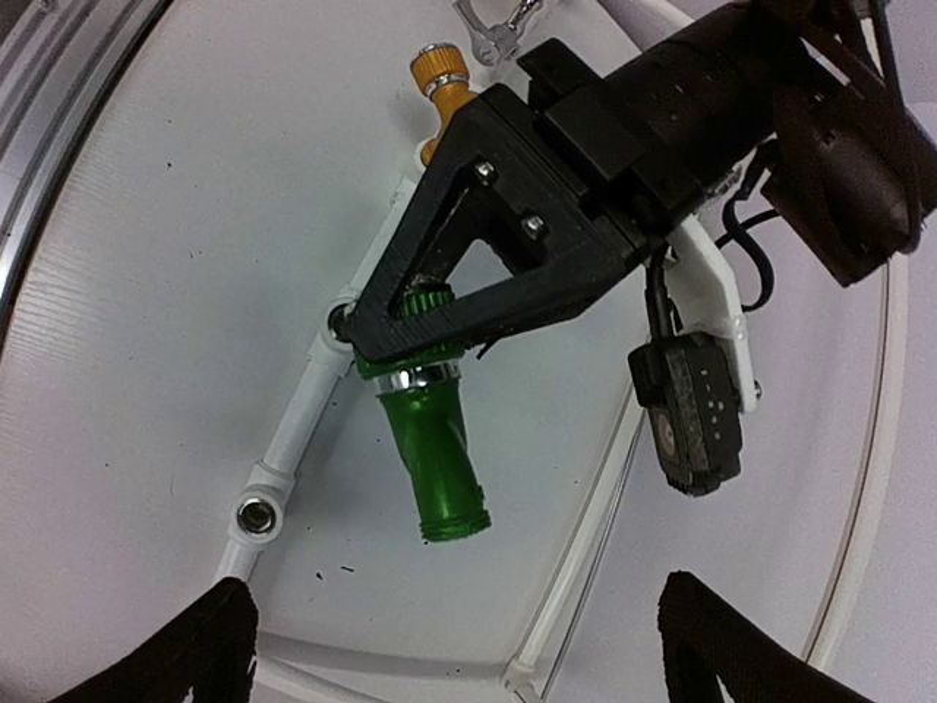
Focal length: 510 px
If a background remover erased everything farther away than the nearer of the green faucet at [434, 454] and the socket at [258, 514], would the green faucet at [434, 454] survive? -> yes
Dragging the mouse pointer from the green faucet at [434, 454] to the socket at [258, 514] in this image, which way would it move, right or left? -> left
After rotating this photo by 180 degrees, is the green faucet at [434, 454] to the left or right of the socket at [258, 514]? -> left
